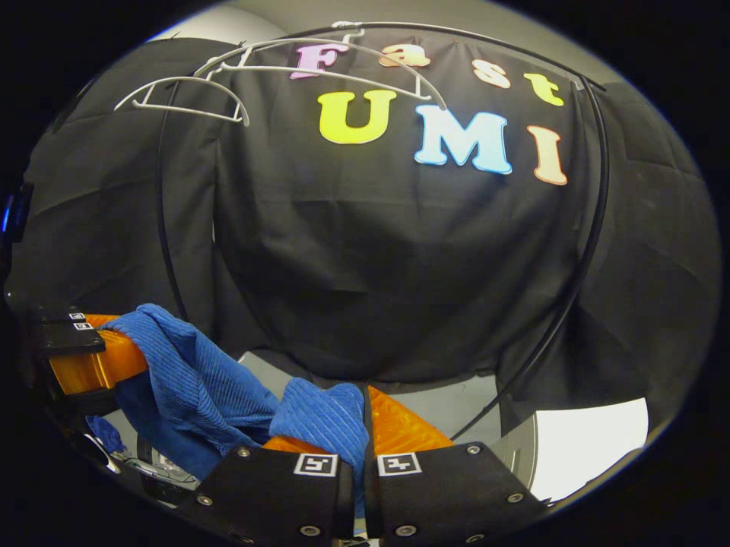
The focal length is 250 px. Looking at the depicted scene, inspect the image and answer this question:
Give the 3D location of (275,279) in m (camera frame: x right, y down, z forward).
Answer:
(-0.352, 0.028, 0.915)

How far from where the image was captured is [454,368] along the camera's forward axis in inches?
38.49

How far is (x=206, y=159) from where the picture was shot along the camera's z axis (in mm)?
728

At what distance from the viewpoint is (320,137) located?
75.4 cm

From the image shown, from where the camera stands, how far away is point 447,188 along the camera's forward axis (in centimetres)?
73.5

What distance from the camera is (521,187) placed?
69.1 centimetres

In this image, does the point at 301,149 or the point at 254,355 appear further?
the point at 254,355

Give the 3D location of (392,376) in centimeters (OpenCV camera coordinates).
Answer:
(12.7, 52.2, 99.6)

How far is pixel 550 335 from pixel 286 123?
3.593 feet

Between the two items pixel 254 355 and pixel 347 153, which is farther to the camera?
pixel 254 355

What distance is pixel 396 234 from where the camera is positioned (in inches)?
31.47

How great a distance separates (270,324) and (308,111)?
1.026 m

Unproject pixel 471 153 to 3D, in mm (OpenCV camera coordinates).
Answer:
(374, -474, 692)

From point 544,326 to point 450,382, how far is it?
53.0 cm

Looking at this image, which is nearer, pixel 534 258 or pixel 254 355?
pixel 534 258

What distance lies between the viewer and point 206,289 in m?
0.848

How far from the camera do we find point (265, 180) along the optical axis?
2.695ft

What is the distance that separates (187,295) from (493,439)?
4.675ft

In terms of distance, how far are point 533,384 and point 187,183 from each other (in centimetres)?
178.0

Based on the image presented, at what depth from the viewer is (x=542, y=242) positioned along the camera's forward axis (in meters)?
0.758

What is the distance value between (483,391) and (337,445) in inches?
45.01
